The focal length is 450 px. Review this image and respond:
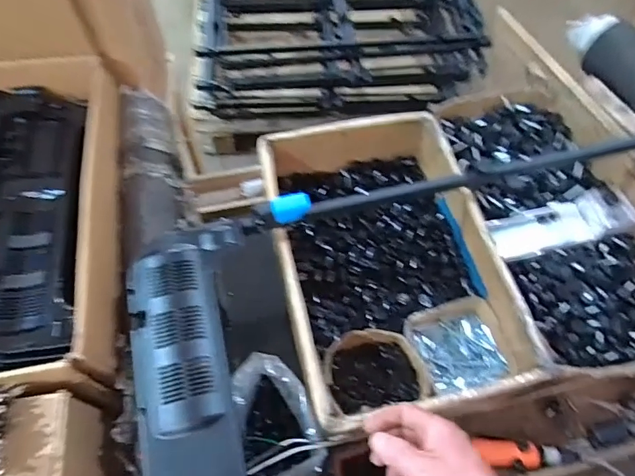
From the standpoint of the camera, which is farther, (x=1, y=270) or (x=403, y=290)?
(x=403, y=290)

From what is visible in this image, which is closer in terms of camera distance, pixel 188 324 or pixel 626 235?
pixel 188 324

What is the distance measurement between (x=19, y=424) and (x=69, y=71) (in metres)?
0.631

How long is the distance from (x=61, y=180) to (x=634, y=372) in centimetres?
98.5

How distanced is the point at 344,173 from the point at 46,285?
1.855ft

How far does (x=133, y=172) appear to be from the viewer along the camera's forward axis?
2.594ft

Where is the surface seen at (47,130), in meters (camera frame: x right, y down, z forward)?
(-0.489, -0.195, 0.826)

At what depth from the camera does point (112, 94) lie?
83.7 cm

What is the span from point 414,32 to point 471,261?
5.492ft

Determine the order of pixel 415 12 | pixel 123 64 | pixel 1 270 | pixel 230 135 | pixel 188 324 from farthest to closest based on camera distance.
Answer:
pixel 415 12 → pixel 230 135 → pixel 123 64 → pixel 1 270 → pixel 188 324

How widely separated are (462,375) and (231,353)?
45.9cm

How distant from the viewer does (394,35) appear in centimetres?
217.2

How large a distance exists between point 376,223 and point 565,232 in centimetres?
39.1

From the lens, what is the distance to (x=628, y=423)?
0.810 meters

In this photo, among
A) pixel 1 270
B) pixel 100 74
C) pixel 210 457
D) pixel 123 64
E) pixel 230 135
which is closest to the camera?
pixel 210 457

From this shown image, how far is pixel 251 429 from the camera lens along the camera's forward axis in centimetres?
67.5

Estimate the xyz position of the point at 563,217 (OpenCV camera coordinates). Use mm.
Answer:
(508, -42, 928)

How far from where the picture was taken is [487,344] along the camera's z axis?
31.30 inches

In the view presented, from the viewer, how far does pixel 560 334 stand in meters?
0.785

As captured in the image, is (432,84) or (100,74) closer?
(100,74)

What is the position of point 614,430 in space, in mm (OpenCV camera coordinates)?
(542, 350, 826)

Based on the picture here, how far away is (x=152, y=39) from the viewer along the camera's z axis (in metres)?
1.030

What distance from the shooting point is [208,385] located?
573 mm
